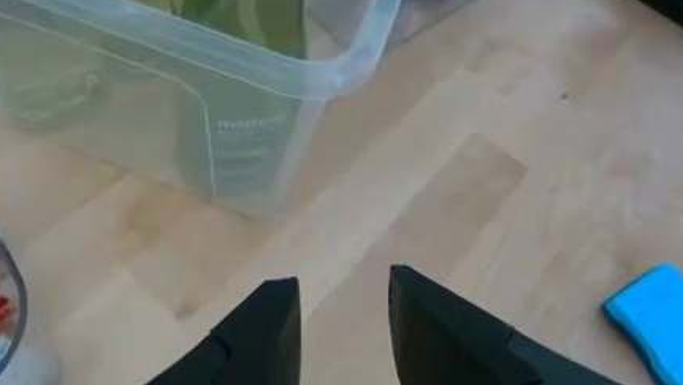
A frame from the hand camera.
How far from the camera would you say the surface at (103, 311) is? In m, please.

The camera is 0.263 m from the surface at (103, 311).

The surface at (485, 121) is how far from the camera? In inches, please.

That's 16.1 in.

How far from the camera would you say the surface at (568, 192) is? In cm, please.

The depth is 39.1 cm.

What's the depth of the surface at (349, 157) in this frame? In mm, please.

Depth: 358 mm.

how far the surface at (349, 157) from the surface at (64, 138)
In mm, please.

About 185 mm, straight-line.

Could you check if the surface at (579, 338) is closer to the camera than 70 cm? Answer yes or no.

Yes.

